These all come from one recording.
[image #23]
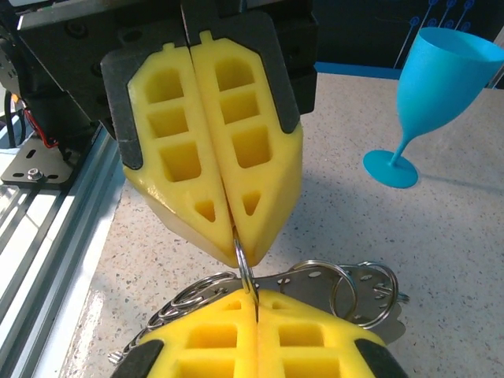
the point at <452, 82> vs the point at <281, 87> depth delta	0.197 metres
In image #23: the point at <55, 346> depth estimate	0.229 metres
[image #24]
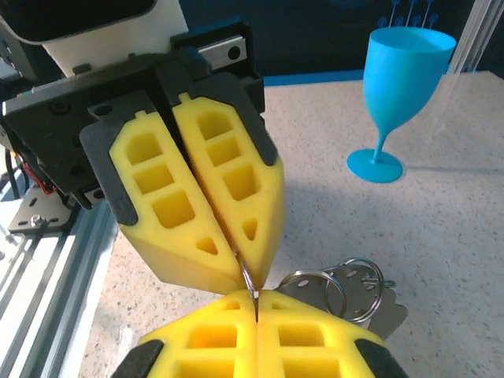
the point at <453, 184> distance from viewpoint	0.396 metres
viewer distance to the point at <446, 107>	0.542 metres
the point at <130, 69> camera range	0.114 metres
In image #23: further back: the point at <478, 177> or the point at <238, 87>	the point at <478, 177>
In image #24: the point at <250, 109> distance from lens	0.108 metres
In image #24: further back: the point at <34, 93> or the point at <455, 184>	the point at <455, 184>
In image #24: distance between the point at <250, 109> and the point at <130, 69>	0.048 metres
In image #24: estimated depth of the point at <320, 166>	0.430 metres
